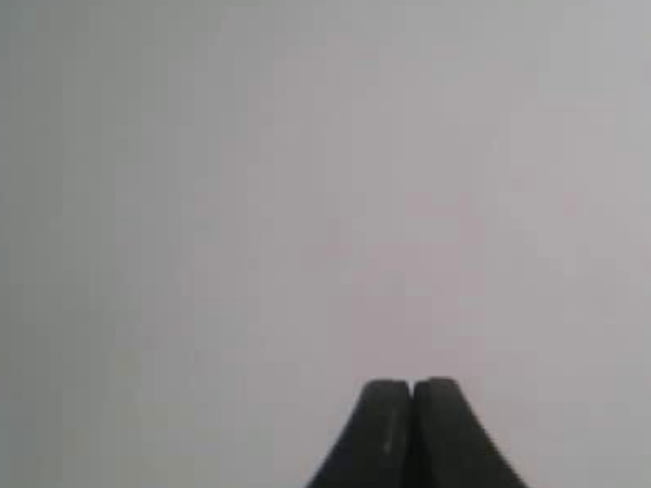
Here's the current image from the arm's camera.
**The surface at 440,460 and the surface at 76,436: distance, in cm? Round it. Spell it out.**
Thirty-seven centimetres.

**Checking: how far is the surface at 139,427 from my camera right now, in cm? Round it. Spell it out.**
Forty-two centimetres.

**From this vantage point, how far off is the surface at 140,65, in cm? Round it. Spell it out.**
Forty-one centimetres.

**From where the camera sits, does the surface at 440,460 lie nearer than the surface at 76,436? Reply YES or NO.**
YES.

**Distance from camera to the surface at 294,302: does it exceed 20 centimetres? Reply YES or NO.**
YES.

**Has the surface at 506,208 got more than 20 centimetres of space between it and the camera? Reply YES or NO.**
YES.

